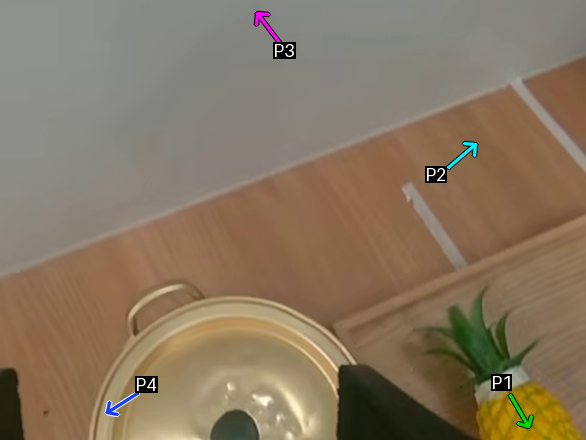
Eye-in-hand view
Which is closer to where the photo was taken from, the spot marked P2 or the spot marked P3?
Looks like the spot marked P3.

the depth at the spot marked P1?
Estimated at 35.6 centimeters.

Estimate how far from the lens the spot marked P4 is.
About 31.8 centimeters.

